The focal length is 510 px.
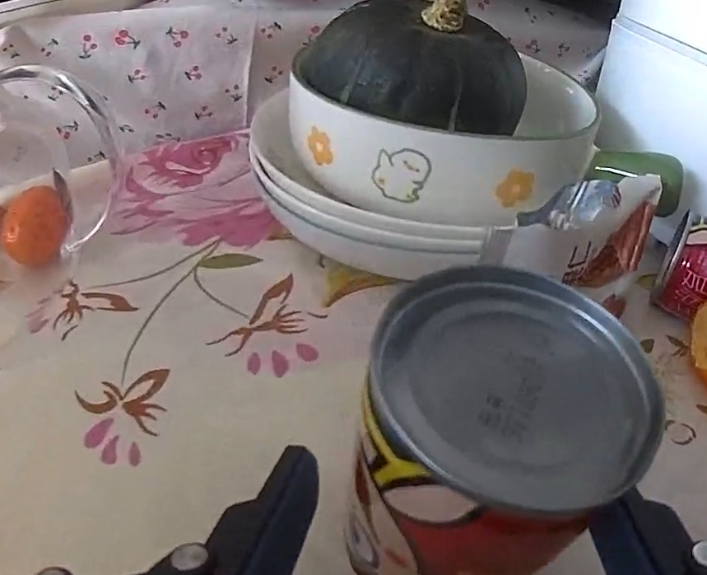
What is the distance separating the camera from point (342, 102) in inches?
7.50

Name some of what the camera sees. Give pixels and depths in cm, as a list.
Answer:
- dark green squash [419,67]: 18.1 cm
- upright red drink can [470,469]: 6.5 cm

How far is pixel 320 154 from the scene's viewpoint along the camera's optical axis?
20.3cm

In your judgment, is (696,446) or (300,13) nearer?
(696,446)

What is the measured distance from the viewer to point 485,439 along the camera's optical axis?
69 mm

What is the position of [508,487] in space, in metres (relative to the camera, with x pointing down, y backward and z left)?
(0.027, -0.063, -0.020)

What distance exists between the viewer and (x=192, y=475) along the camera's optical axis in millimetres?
150

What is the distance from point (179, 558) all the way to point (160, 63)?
1.039ft

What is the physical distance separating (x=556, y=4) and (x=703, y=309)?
0.312 metres

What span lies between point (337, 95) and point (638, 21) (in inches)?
7.03

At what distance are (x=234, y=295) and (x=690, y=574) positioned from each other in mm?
195

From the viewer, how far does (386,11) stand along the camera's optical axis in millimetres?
194

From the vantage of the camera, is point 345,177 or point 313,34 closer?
point 345,177

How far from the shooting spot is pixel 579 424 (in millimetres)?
72

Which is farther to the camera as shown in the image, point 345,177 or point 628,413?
point 345,177

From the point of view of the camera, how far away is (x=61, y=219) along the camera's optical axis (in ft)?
0.729

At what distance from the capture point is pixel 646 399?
0.075 meters

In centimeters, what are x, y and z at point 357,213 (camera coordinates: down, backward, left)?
(-2.7, -18.8, -0.1)
